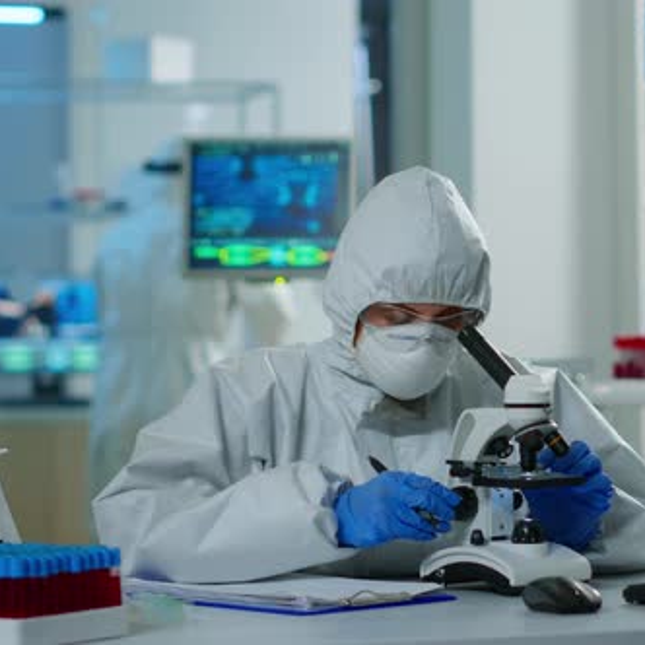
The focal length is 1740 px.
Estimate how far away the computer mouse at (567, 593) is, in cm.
202.0
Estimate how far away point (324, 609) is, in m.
2.09
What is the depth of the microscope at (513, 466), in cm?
219.5
